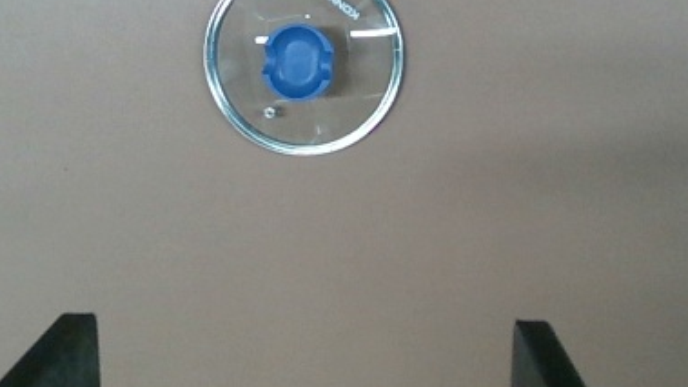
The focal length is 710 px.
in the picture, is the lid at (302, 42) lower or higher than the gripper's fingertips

Higher.

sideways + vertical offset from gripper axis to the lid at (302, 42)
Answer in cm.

Left by 2.9 centimetres / up by 6.9 centimetres.

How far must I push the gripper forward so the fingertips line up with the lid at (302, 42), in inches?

15.9 inches.

